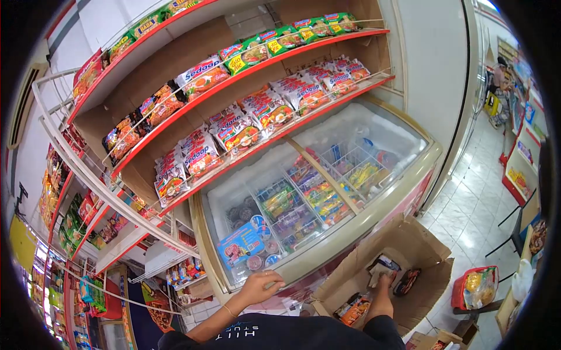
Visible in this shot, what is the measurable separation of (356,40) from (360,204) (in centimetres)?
78.6

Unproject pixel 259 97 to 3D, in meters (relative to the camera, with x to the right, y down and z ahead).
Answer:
(-0.081, -0.343, 0.693)

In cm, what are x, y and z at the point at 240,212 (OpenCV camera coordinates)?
(-21.4, 18.7, 98.8)

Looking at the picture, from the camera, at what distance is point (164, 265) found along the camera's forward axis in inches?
33.30

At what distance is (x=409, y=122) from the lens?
0.679 m

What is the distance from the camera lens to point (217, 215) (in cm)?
84.3

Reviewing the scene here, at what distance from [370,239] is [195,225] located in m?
0.673

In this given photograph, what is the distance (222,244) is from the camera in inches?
24.75

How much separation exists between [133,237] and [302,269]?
83.4 centimetres

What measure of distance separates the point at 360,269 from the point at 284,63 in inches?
40.62

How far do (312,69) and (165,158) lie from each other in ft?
2.608

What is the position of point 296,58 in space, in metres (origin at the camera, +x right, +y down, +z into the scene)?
(0.085, -0.575, 0.707)

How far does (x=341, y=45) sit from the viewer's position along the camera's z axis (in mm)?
715

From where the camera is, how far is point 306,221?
2.634 ft

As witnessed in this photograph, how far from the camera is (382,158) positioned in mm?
787

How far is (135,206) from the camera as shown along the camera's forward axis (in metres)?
0.794

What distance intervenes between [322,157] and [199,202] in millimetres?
682

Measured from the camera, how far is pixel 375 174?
80.7cm
